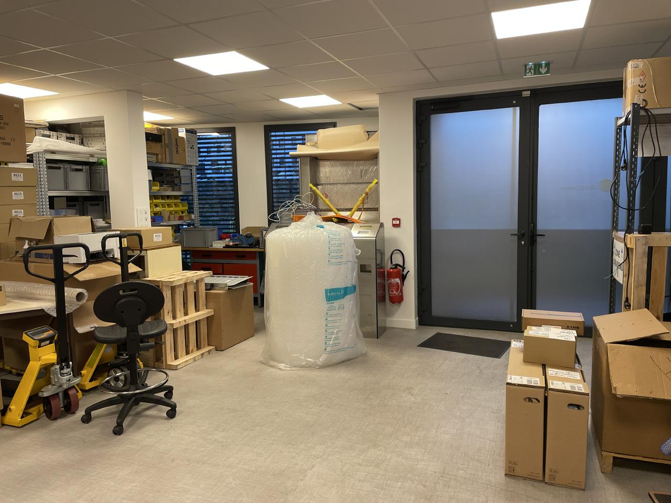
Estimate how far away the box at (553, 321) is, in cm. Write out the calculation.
Opposite edges: (521, 320), (584, 324)
True size ≈ 40.4 cm
Size in pixels = √((584 − 521)² + (324 − 320)²) = 63 px
Focal length ≈ 500 px
Depth = focal length × true size / size in pixels = 500 × 40.4 / 63 = 320.6 cm
